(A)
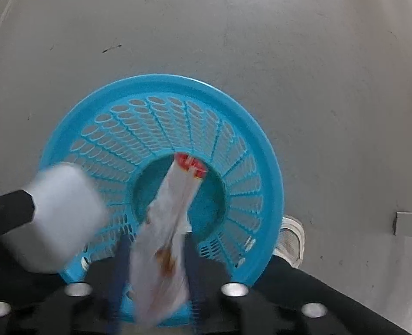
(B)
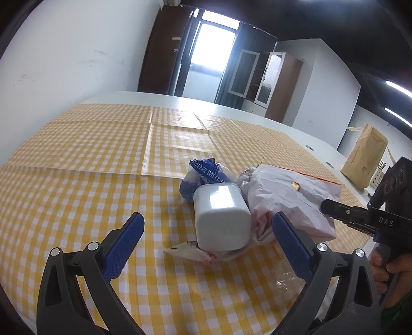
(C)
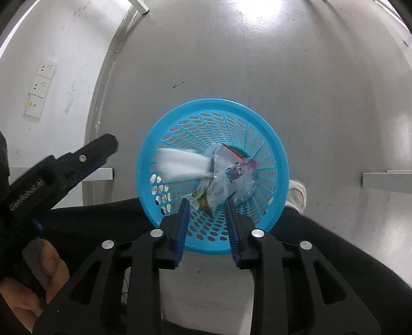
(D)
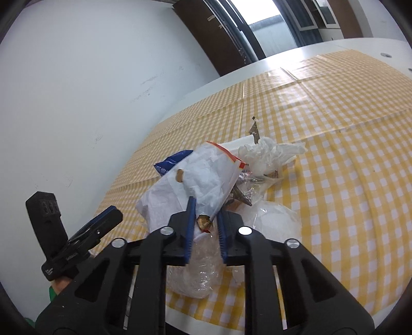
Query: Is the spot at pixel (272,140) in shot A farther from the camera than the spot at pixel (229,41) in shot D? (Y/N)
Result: N
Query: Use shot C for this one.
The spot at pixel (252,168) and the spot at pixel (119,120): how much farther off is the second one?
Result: 23.0 cm
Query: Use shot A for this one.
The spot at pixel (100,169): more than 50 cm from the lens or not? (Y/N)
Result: N
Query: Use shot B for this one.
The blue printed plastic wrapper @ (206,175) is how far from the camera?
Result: 20.3 cm
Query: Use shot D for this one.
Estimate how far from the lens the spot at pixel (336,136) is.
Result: 17.9 cm
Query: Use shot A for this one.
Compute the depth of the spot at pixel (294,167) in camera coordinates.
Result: 51.0 cm
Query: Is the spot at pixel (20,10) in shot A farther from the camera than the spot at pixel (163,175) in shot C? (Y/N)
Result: Y
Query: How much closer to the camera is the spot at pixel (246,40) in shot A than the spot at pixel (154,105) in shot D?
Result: 46.5 cm
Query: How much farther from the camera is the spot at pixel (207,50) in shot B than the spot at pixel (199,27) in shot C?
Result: 219.3 cm
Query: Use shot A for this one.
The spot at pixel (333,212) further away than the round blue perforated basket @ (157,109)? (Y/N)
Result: Y
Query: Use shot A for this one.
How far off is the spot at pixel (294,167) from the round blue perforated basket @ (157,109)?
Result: 30.6 cm
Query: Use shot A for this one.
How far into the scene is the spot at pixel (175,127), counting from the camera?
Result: 38.9 cm
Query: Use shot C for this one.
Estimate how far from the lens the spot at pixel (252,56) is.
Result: 48.3 cm
